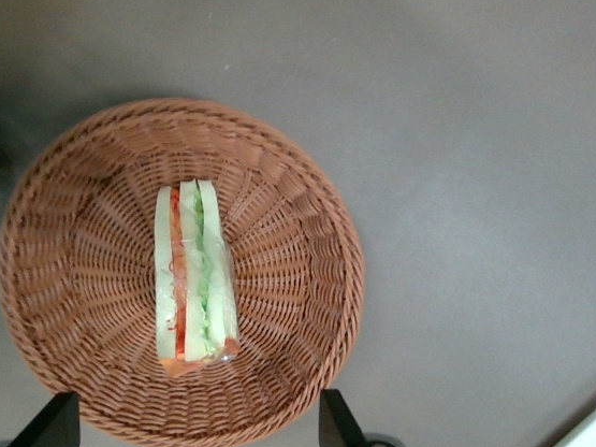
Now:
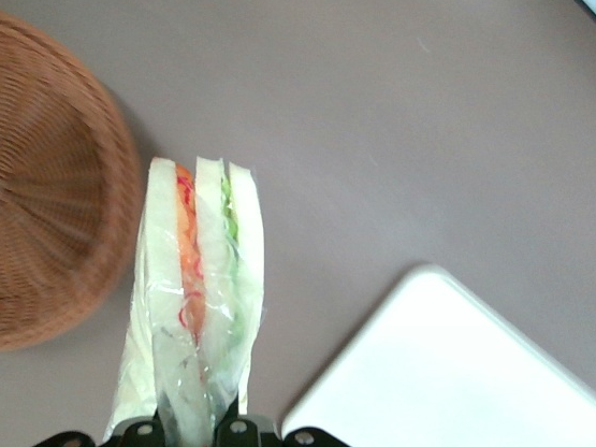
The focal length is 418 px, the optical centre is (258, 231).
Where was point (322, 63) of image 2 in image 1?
[552, 145]
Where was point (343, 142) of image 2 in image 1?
[566, 231]
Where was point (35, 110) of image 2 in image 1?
[240, 198]
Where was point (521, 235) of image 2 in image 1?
out of view
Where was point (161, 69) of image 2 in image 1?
[372, 152]
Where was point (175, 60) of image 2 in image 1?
[388, 143]
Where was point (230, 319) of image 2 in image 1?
moved
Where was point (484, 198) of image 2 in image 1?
out of view
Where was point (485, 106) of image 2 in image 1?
out of view
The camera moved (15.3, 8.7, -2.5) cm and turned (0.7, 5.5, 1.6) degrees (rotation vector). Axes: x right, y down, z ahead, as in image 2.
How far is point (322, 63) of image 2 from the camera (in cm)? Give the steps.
Match in image 1: (552, 145)
Lens distortion: small
Corrected for the turn = (552, 145) rotated by (-0.7, -5.5, -1.6) degrees = (493, 148)
Shift in x = 493 - 322 = 171 px
Pixels from centre = 493 - 258 = 235 px
Depth = (focal length × move right - pixels from centre × move ahead) / shift = (418 × 15.3 - 235 × (-2.5)) / 171 = (6395.4 - (-587.5)) / 171 = 6982.9 / 171 = 40.8 cm
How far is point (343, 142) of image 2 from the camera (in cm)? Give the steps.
Match in image 1: (566, 231)
Lens distortion: small
Corrected for the turn = (566, 231) rotated by (-0.7, -5.5, -1.6) degrees = (508, 228)
Shift in x = 508 - 343 = 165 px
Pixels from centre = 508 - 258 = 250 px
Depth = (focal length × move right - pixels from centre × move ahead) / shift = (418 × 15.3 - 250 × (-2.5)) / 165 = (6395.4 - (-625)) / 165 = 7020.4 / 165 = 42.5 cm
